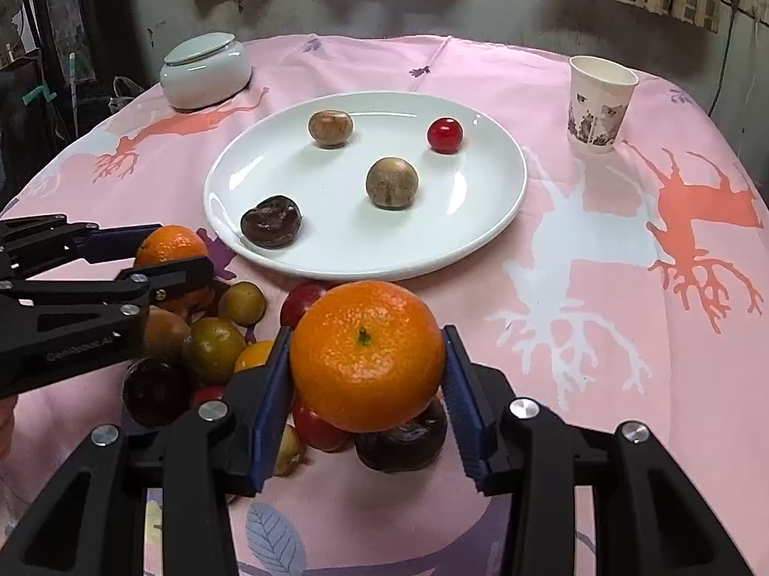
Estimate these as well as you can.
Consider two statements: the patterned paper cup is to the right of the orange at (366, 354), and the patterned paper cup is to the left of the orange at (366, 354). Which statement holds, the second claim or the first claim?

The first claim.

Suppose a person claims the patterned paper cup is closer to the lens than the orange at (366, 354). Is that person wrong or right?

Wrong.

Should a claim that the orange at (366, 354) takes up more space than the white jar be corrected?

Yes.

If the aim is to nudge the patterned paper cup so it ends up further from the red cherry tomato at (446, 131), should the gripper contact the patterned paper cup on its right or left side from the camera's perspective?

Left.

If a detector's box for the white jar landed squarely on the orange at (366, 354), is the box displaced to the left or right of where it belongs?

Right.

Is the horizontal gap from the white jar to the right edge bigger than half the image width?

Yes.

